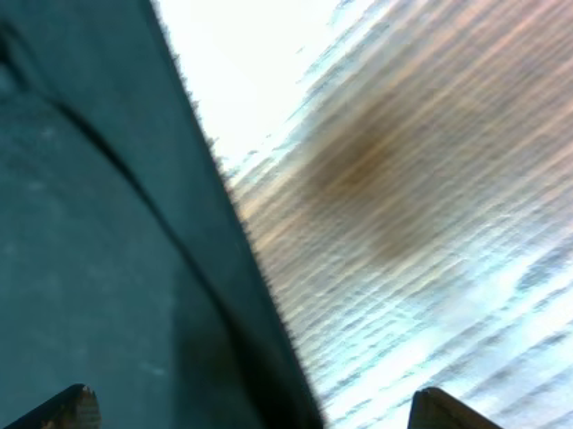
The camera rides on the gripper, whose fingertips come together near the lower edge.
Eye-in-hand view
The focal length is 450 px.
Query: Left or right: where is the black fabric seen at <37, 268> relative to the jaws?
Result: That's left.
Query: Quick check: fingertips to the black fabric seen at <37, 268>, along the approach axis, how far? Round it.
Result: The black fabric seen at <37, 268>: 0.06 meters.
